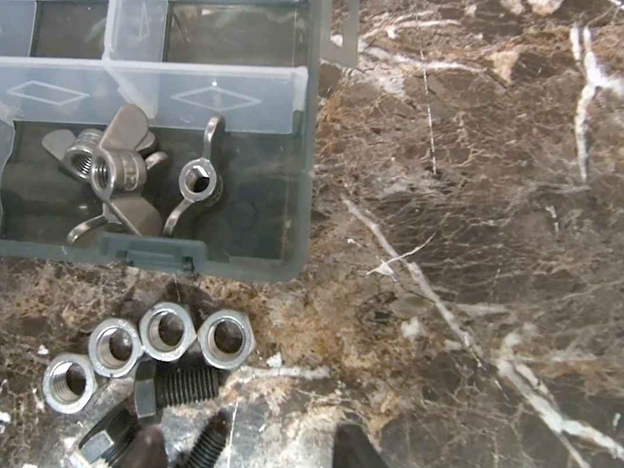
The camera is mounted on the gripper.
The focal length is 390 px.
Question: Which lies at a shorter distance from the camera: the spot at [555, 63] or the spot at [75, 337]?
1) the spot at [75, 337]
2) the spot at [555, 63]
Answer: 1)

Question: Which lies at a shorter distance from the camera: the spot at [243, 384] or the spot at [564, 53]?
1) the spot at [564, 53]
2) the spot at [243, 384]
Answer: 2)

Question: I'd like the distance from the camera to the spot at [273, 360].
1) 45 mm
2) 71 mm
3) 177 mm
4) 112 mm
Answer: 3)

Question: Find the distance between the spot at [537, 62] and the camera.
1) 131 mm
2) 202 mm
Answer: 2)

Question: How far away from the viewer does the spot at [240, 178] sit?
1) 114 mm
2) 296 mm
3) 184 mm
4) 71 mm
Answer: 3)

